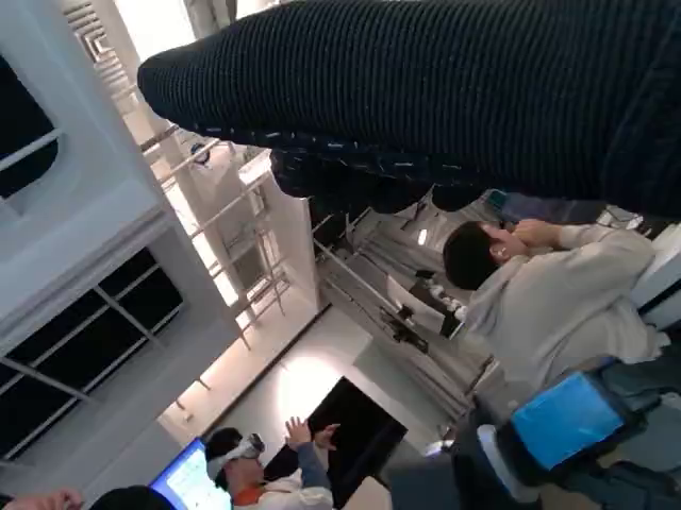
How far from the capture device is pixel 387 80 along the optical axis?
0.06 m

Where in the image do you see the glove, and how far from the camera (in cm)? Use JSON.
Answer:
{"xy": [447, 95], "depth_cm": 5.9}

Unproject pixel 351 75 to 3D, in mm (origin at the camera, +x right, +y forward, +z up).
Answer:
(2, 63, 26)

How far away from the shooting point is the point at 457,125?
6.0cm

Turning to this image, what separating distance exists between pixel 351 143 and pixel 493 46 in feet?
0.08

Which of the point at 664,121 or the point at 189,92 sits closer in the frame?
the point at 664,121

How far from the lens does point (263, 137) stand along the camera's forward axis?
0.251ft

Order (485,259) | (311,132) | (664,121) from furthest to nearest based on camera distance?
(485,259), (311,132), (664,121)

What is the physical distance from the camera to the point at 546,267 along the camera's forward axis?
3.577ft

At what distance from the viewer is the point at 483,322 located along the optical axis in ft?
3.91

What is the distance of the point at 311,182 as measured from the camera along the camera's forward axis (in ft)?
0.33

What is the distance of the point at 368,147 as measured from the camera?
68mm

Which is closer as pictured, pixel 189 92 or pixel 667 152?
pixel 667 152

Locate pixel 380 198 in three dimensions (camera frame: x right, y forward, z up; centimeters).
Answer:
(1.1, 11.3, 1.5)

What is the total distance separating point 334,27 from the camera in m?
0.06
